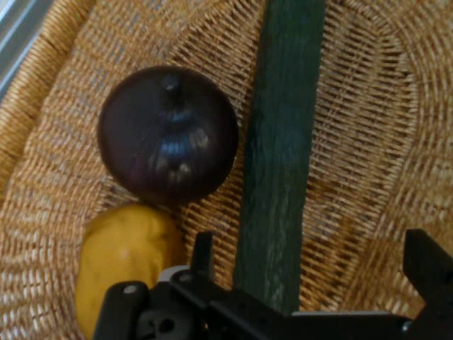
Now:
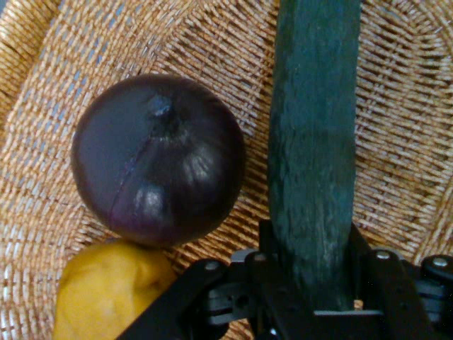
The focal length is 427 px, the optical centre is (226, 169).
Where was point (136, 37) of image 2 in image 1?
[149, 41]
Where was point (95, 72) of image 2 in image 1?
[115, 69]
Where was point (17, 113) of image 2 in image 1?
[51, 99]
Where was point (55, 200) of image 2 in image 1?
[78, 175]
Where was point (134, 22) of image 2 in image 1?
[147, 28]
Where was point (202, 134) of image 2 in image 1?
[202, 109]
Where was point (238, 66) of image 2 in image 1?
[233, 63]
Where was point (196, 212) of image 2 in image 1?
[198, 174]
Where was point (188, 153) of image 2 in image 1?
[192, 124]
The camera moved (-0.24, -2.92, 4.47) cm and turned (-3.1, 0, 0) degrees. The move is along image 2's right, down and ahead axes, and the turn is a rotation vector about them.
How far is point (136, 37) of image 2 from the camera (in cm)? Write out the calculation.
Match in image 1: (149, 41)
Lens distortion: small
Without the rotation = (149, 41) rotated by (3.1, 0, 0) degrees = (148, 15)
Disparity in y = 15 - 37 = -22 px
Pixels from centre = 15 - 169 = -154 px
Depth = (focal length * move down - pixels from centre * move ahead) / disparity = (427 * (-2.92) - (-154) * 4.47) / (-22) = (-1246.84 - (-688.38)) / (-22) = -558.46 / (-22) = 25.4 cm
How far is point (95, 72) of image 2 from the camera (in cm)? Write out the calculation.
Match in image 1: (115, 69)
Lens distortion: small
Without the rotation = (115, 69) rotated by (3.1, 0, 0) degrees = (113, 44)
Disparity in y = 44 - 72 = -28 px
Pixels from centre = 44 - 169 = -125 px
Depth = (focal length * move down - pixels from centre * move ahead) / disparity = (427 * (-2.92) - (-125) * 4.47) / (-28) = (-1246.84 - (-558.75)) / (-28) = -688.09 / (-28) = 24.6 cm
